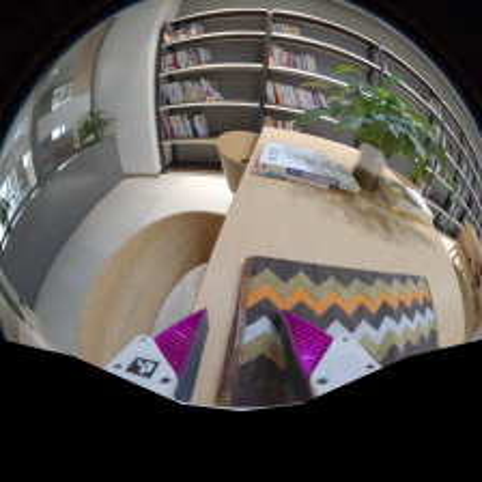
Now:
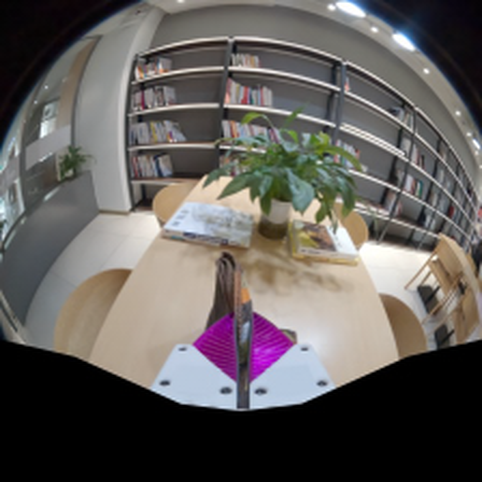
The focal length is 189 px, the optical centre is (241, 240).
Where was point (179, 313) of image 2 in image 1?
[324, 263]
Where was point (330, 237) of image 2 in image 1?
[412, 197]
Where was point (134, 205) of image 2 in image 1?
[164, 166]
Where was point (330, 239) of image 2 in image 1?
[413, 198]
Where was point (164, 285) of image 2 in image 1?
[287, 227]
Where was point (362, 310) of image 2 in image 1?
[445, 267]
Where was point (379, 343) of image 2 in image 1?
[457, 298]
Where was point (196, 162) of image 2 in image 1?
[235, 122]
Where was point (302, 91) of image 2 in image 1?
[343, 64]
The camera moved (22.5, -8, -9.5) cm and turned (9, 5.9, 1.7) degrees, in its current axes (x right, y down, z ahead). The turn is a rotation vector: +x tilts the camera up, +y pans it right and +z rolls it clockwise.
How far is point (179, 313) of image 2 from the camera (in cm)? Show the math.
In image 1: (324, 263)
Lens distortion: too large to triangulate
Depth ≈ 35.6 cm
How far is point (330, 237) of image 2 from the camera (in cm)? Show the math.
In image 1: (412, 197)
Lens distortion: too large to triangulate
Depth ≈ 56.8 cm
